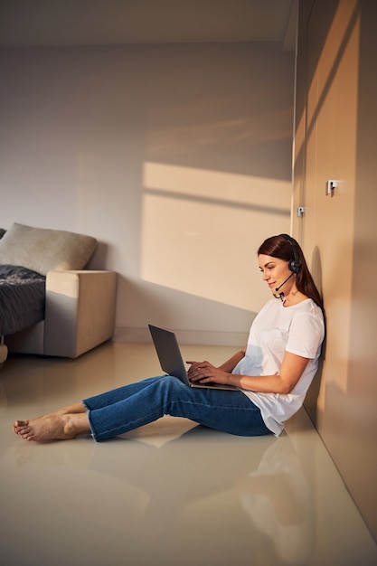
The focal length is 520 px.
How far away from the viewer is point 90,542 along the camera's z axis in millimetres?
1162

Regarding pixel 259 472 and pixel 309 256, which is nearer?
pixel 259 472

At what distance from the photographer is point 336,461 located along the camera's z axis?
169cm

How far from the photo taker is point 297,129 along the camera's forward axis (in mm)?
3062

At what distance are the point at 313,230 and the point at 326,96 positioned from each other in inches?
22.3

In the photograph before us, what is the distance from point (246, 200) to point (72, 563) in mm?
3654

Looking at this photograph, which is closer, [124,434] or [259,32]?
[124,434]

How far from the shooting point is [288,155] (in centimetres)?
437

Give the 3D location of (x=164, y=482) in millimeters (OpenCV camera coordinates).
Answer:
(-72, 590, 1538)

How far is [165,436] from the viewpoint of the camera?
1972 millimetres

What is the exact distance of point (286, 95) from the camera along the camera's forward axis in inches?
171

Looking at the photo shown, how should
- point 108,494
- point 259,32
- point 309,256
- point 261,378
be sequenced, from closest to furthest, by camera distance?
point 108,494 → point 261,378 → point 309,256 → point 259,32

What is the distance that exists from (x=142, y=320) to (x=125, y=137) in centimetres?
160

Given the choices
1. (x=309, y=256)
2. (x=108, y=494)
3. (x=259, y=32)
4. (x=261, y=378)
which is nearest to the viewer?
(x=108, y=494)

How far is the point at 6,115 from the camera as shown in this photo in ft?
15.1

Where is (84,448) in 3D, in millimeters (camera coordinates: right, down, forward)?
(-357, 570, 1786)

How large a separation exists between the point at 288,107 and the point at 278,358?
3054 millimetres

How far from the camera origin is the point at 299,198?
9.45 ft

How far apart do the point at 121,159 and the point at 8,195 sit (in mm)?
1071

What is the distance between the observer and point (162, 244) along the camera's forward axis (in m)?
4.50

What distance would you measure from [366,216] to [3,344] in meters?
2.55

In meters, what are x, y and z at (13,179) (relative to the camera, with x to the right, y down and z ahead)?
(-1.56, -0.92, 4.63)

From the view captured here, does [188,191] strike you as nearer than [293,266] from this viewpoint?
No
